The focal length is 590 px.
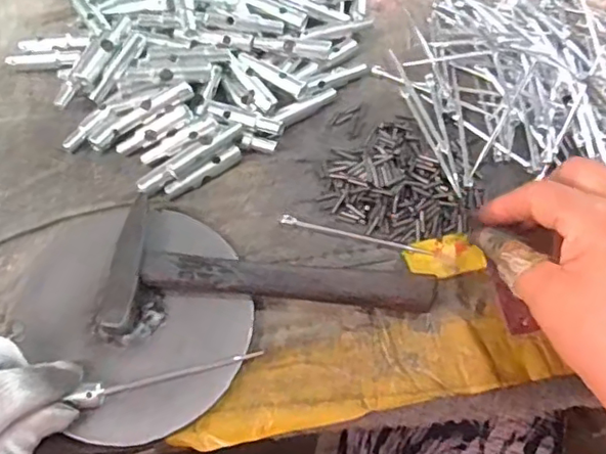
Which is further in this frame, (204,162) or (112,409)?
(204,162)

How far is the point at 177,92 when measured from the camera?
1.157 feet

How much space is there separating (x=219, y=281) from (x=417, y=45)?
0.721 ft

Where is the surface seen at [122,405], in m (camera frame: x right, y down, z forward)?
(-0.091, 0.090, 0.297)

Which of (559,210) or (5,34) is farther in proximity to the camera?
(5,34)

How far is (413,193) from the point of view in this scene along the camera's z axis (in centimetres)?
35.3

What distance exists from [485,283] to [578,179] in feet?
0.25

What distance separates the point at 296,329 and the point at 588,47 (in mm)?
257

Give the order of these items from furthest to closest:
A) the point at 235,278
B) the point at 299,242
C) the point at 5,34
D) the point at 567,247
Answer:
the point at 5,34, the point at 299,242, the point at 235,278, the point at 567,247

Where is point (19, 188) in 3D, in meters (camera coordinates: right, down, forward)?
(-0.170, -0.023, 0.356)

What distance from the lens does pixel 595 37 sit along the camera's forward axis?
376 millimetres

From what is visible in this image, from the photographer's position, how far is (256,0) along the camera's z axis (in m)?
0.40

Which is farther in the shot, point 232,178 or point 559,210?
point 232,178

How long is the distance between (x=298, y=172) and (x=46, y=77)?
0.584 feet

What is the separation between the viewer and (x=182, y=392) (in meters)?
0.30

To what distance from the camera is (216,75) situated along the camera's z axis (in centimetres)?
37.9

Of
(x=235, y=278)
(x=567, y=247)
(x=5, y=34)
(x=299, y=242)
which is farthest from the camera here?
(x=5, y=34)

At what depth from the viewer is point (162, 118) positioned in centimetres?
35.7

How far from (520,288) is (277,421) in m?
0.14

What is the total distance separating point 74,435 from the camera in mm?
287

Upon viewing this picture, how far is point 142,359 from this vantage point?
307 millimetres

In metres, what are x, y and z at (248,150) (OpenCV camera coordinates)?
(-0.034, -0.048, 0.369)

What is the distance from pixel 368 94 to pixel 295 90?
0.05 metres
